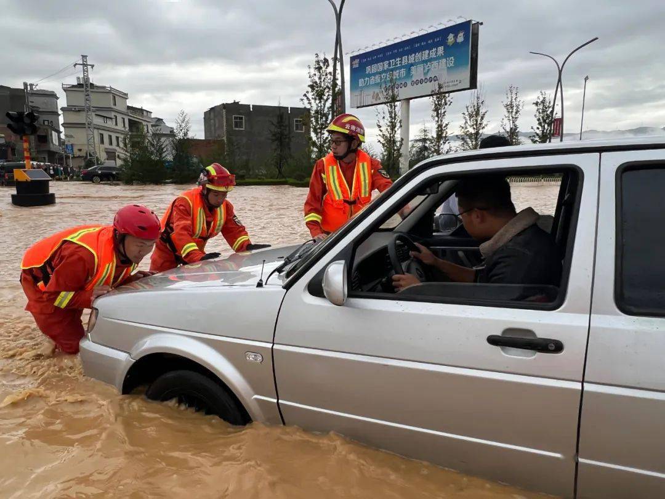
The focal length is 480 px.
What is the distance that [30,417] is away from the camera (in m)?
2.95

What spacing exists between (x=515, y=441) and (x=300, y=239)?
8.60 m

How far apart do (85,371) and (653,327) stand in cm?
279

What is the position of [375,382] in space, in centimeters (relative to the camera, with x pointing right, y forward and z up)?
(18, 196, -55)

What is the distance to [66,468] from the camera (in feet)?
7.89

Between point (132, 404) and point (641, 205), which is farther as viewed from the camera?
point (132, 404)

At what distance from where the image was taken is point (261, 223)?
13039 mm

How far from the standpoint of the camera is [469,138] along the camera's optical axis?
72.6ft

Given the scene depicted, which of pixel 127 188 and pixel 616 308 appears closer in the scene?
pixel 616 308

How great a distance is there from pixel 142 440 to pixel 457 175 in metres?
2.11

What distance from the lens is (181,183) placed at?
3631 cm

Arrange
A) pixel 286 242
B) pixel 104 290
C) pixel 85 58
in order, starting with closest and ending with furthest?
pixel 104 290
pixel 286 242
pixel 85 58

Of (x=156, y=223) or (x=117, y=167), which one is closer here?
(x=156, y=223)

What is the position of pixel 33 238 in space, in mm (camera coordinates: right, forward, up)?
(-6542, 10414, 249)

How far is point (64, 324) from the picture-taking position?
3.80 meters

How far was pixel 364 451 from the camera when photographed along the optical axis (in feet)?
6.98

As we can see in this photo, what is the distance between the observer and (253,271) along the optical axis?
8.65 feet

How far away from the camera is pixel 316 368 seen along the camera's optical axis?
6.79 feet

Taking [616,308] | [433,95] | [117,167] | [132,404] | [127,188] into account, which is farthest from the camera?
[117,167]

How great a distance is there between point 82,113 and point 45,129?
329 inches

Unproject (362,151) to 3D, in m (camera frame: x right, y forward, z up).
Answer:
(0.29, 4.63, 0.95)

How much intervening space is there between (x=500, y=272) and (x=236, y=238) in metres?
3.24

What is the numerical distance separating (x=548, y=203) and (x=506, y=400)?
5.02 ft
